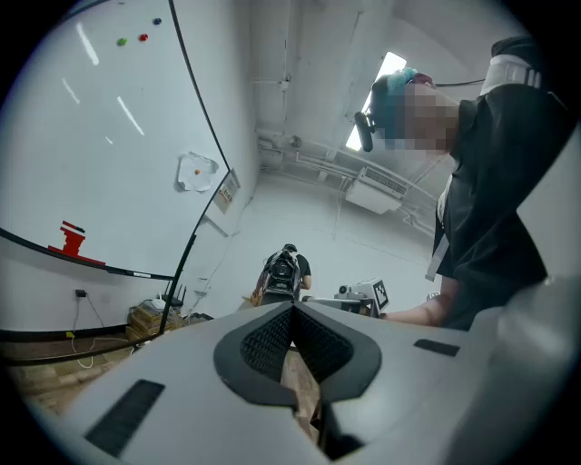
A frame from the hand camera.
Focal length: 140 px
Which sits in front relative to the camera, the point at (248, 204) or the point at (226, 264)? The point at (226, 264)
Find the depth of the point at (220, 275). Approx. 2.12 metres
From this vantage point, how far off is the point at (281, 143)? Approx. 2.11 metres
